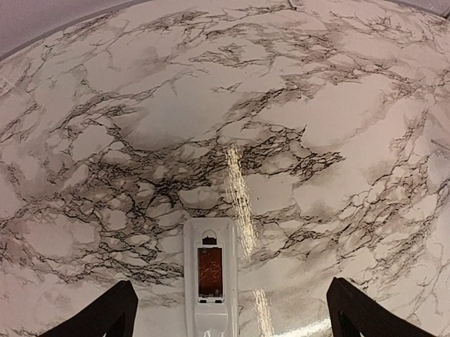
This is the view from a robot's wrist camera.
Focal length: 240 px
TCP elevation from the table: 0.129 m
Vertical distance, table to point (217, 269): 0.021 m
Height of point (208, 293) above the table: 0.021 m
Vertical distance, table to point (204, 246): 0.021 m
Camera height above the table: 0.232 m
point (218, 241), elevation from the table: 0.021 m
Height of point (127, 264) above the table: 0.000 m
